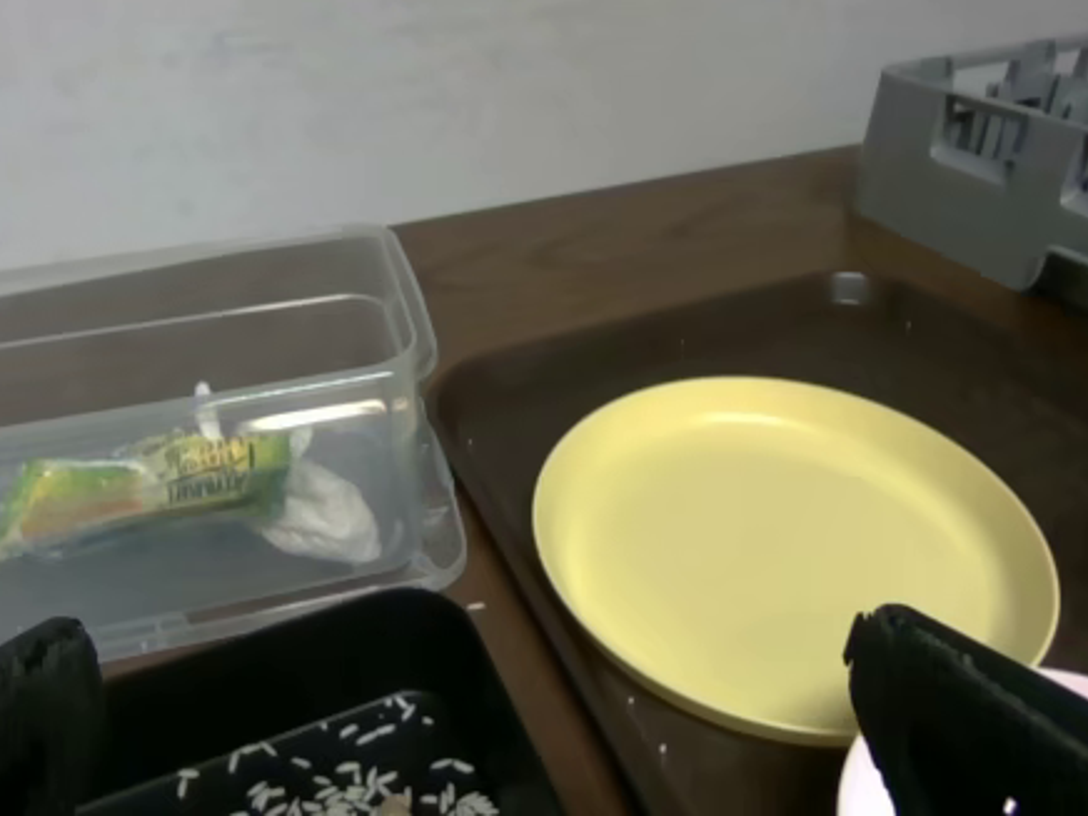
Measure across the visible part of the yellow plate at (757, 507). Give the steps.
Actual span ≈ 17.7 cm
Opposite edges: (545, 561), (1051, 561)
Span in pixels = 1051 − 545 = 506 px
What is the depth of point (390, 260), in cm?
32.8
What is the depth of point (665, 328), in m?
0.454
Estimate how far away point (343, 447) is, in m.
0.314
